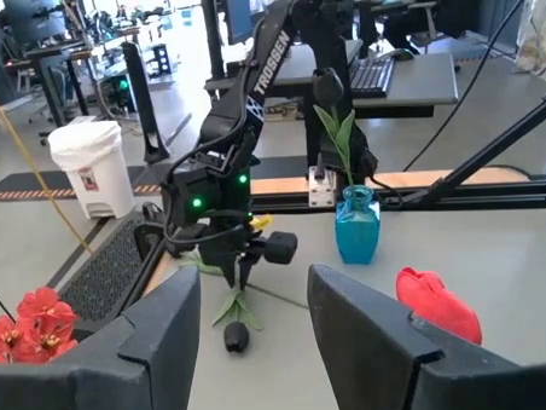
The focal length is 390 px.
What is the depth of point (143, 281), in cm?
68.6
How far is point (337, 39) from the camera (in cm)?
59.9
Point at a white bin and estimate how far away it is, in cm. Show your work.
Position in the image: (86, 144)
Opposite edges: (82, 123), (99, 215)
Apparent span = sqrt((99 - 82)^2 + (215 - 123)^2) = 94 px
Physical span ≈ 60.9 cm
Distance = focal length * physical span / apparent span = 390 * 60.9 / 94 = 252.7 cm
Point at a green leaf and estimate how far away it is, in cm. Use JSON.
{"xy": [330, 125], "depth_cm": 68.0}
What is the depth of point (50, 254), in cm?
238.9
